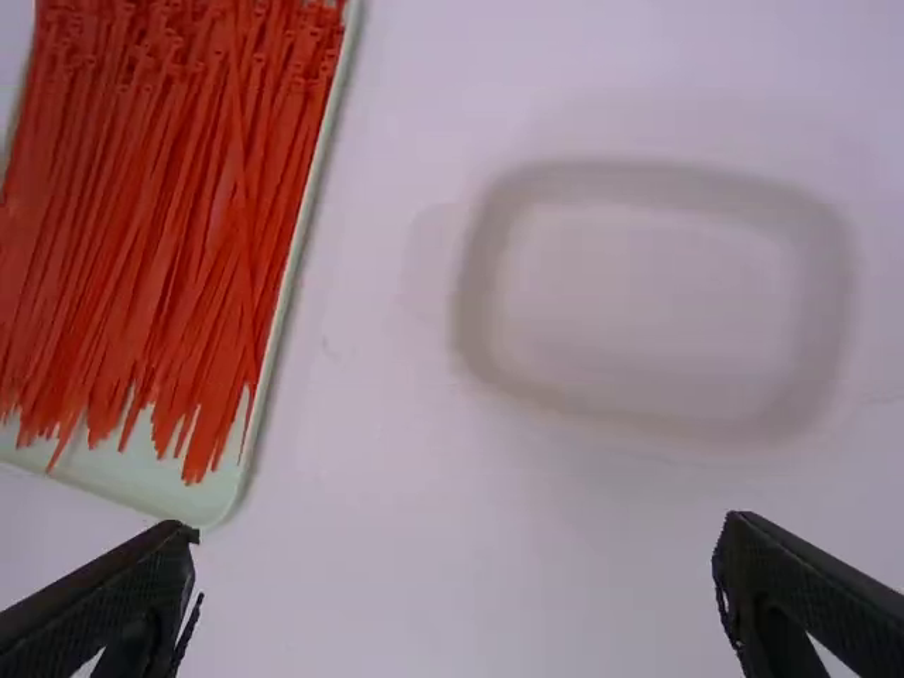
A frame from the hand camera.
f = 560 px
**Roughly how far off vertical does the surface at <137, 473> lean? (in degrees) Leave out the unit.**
90

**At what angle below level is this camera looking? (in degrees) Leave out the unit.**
74

